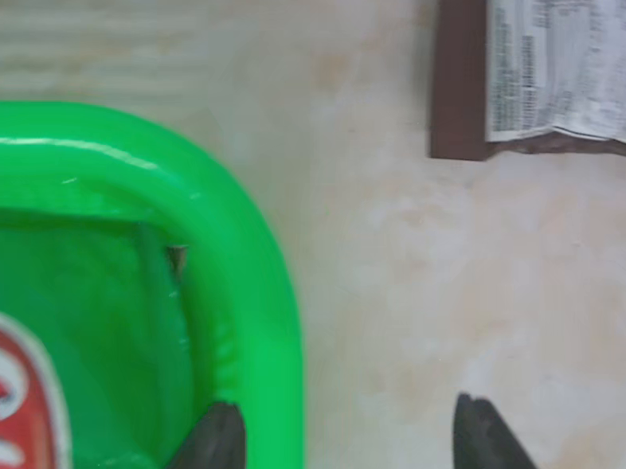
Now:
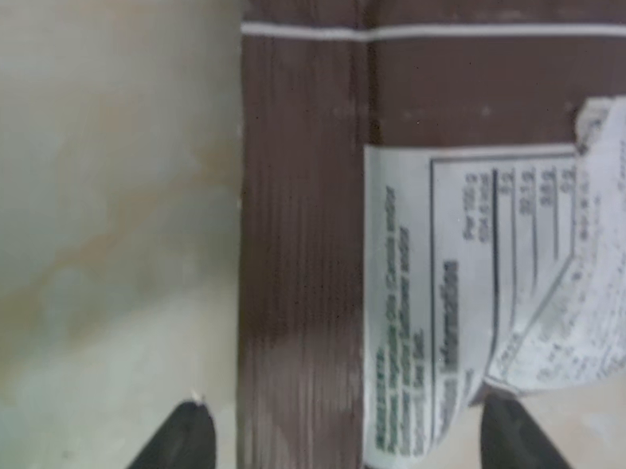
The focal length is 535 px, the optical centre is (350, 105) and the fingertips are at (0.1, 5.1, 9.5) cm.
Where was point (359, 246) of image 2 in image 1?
[485, 32]
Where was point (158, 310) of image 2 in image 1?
[393, 76]
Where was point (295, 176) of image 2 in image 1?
[458, 1]
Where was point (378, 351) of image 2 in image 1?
[493, 79]
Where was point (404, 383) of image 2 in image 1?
[507, 95]
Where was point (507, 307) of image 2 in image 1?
[557, 59]
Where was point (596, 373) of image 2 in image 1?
[619, 127]
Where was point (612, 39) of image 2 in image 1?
out of view
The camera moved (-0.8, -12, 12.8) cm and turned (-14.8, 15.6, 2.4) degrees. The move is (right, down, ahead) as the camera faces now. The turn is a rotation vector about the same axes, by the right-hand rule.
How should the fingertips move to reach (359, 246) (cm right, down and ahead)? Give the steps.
Match in image 1: (485, 32)
Lens distortion: small
Corrected for the turn = (485, 32) rotated by (14.8, -15.6, -2.4) degrees = (334, -116)
Parallax in y = -116 - 246 = -362 px
Pixels from centre = -116 - 105 = -221 px
Depth = (focal length × move down - pixels from centre × move ahead) / parallax = (535 × (-12) - (-221) × 12.8) / (-362) = (-6420 - (-2828.8)) / (-362) = -3591.2 / (-362) = 9.9 cm
Right of the camera ≈ 0.2 cm
Down from the camera ≈ 2.4 cm
From the fingertips = (right, down, depth) - fingertips = (0.2, 2.4, 9.9) - (0.1, 5.1, 9.5) = (0.1, -2.7, 0.4) cm
Between the fingers? no
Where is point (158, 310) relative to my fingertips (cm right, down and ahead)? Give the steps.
Match in image 1: (393, 76)
Lens distortion: small
Corrected for the turn = (393, 76) rotated by (14.8, -15.6, -2.4) degrees = (239, -69)
Parallax in y = -69 - 310 = -379 px
Pixels from centre = -69 - 105 = -174 px
Depth = (focal length × move down - pixels from centre × move ahead) / parallax = (535 × (-12) - (-174) × 12.8) / (-379) = (-6420 - (-2227.2)) / (-379) = -4192.8 / (-379) = 11.1 cm
Right of the camera ≈ -4.0 cm
Down from the camera ≈ 3.9 cm
From the fingertips = (right, down, depth) - fingertips = (-4.0, 3.9, 11.1) - (0.1, 5.1, 9.5) = (-4.1, -1.2, 1.6) cm
Between the fingers? no
